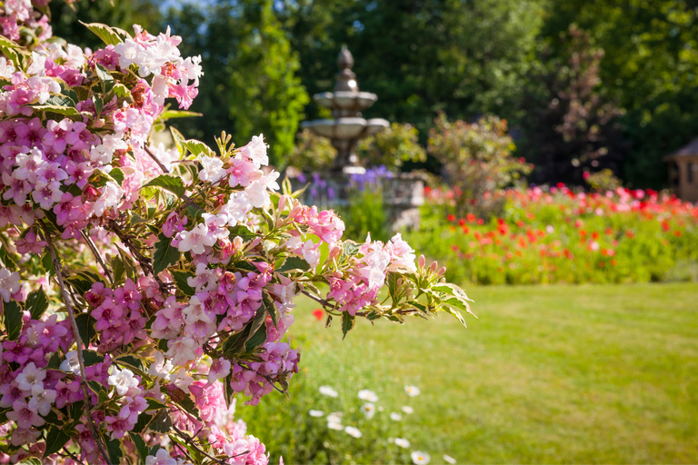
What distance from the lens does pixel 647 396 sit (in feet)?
14.1

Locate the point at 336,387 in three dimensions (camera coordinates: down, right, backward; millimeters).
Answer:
(894, -71, -3326)

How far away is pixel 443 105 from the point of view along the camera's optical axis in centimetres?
2156

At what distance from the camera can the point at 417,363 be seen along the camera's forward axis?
4.85 meters

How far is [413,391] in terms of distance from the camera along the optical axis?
3.44 meters

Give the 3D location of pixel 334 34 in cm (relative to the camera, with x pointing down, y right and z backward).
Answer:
(-782, -55, -2270)

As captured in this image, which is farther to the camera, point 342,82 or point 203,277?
point 342,82

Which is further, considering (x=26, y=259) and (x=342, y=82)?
(x=342, y=82)

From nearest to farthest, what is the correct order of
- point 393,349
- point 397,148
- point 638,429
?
point 638,429, point 393,349, point 397,148

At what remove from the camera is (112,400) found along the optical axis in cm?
105

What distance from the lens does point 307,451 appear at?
2977 mm

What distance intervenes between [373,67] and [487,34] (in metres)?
4.39

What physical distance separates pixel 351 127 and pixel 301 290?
8.47m

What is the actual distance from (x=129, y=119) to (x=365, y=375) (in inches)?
116

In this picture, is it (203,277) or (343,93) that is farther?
(343,93)

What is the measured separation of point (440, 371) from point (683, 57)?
78.0 feet

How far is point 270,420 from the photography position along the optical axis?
2.85 m

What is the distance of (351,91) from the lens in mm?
10125

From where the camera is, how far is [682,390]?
4.40 metres

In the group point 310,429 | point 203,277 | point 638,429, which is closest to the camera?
point 203,277

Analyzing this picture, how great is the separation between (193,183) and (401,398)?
3.22 meters

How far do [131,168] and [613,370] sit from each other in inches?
186

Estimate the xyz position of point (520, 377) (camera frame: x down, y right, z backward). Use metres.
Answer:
(1.17, 1.38, -4.64)
